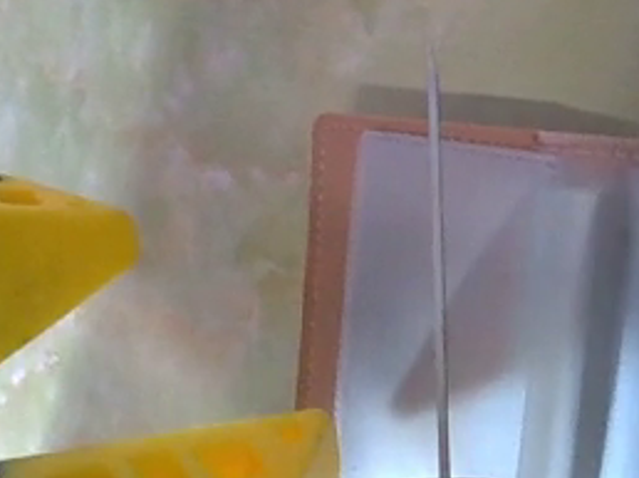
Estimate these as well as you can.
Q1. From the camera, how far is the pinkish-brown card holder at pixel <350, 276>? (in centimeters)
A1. 20.9 cm

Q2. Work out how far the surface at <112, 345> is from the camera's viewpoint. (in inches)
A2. 12.1 in

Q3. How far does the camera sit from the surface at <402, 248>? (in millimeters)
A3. 195 mm

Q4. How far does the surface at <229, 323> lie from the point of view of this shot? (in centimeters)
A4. 25.0 cm

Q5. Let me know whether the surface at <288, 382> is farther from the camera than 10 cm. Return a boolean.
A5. true

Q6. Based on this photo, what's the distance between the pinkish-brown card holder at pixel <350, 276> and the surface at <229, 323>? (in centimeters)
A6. 5.2 cm

